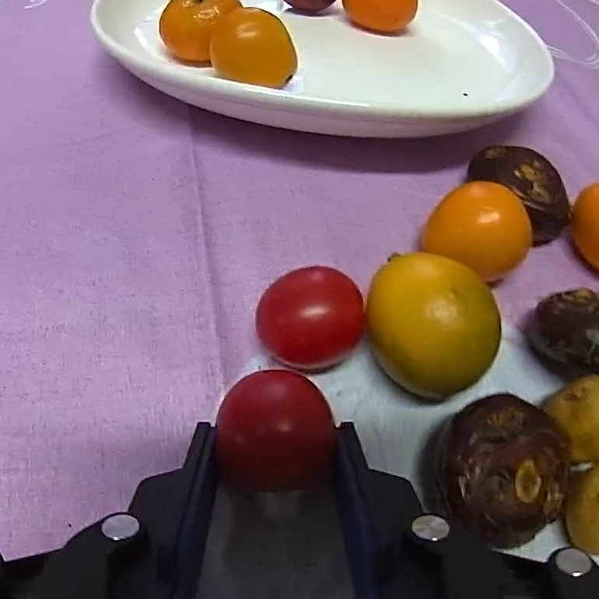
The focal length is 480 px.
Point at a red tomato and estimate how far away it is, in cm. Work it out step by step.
Position in the image: (308, 319)
Opposite edges: (256, 318), (364, 318)
Apparent size = 364 - 256 = 108 px
Actual size ≈ 2.9 cm
Distance = focal length × actual size / apparent size = 480 × 2.9 / 108 = 12.9 cm
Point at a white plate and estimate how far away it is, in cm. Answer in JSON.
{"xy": [467, 63], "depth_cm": 23.2}
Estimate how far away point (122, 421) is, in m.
0.128
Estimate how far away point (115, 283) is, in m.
0.150
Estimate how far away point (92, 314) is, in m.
0.144
